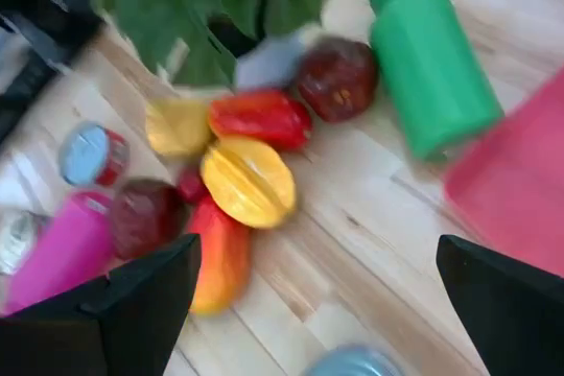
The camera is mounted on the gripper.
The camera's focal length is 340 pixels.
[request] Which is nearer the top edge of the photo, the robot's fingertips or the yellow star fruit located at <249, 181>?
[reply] the yellow star fruit located at <249, 181>
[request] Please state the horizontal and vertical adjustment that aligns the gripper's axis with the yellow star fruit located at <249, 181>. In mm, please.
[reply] left by 46 millimeters, down by 45 millimeters
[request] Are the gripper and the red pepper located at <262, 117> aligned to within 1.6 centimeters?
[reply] no
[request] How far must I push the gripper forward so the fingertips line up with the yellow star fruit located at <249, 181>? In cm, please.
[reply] ~19.5 centimeters
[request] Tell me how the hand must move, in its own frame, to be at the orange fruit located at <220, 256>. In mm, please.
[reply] left by 73 millimeters, down by 112 millimeters, forward by 176 millimeters
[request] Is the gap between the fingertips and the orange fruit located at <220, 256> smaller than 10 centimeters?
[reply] no
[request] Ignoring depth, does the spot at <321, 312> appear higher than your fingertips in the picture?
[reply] no
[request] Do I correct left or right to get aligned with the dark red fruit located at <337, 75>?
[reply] right
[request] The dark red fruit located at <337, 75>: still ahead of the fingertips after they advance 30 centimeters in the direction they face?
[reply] no
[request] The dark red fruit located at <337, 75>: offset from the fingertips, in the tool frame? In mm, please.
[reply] right by 32 millimeters, up by 44 millimeters, forward by 217 millimeters
